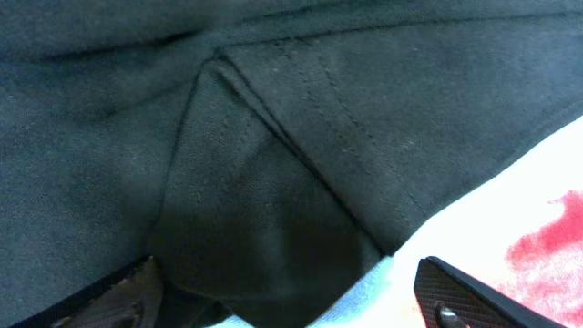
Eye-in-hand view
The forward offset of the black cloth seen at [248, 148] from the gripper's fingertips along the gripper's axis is 0.014 m.
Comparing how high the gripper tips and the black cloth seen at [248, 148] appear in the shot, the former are lower.
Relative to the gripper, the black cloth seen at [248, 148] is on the left.
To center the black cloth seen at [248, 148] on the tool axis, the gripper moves 0.013 m left and 0.037 m up.
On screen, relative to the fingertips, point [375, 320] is lower.
